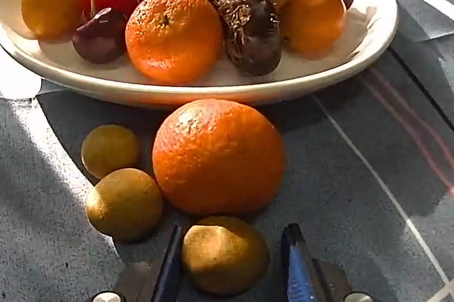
Would the test x < width / 2 evaluate to true for the white plate at (368,27)?
Answer: no
Scanning this photo from top to bottom, which do you reach first, the orange at (217,155) or the dark wrinkled passion fruit at (249,18)?
Answer: the dark wrinkled passion fruit
